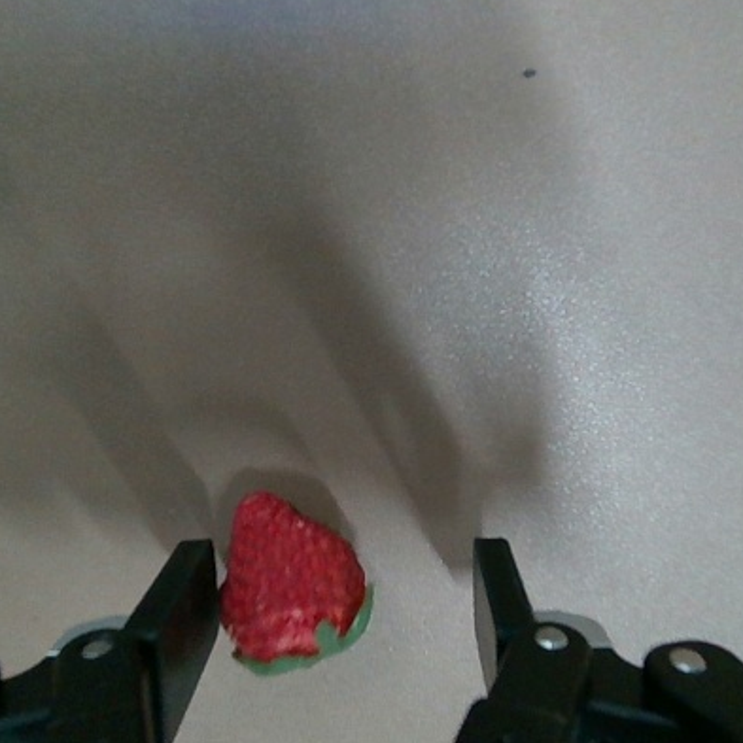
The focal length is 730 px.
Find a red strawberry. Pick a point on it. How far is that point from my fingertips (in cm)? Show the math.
Where the fingertips would meet: at (346, 596), depth ≈ 16.4 cm
Red strawberry: at (295, 577), depth ≈ 14.2 cm
Forward = object depth - fingertip depth = 14.2 - 16.4 = -2.2 cm
Right of the fingertips ≈ -0.8 cm
Down from the fingertips ≈ -1.2 cm
Total distance = sqrt(forward^2 + right^2 + down^2) = sqrt((-2.2)^2 + (-0.8)^2 + (-1.2)^2) = 2.6 cm
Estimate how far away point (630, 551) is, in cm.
16.4
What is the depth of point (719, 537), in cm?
16.4
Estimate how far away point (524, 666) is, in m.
0.111
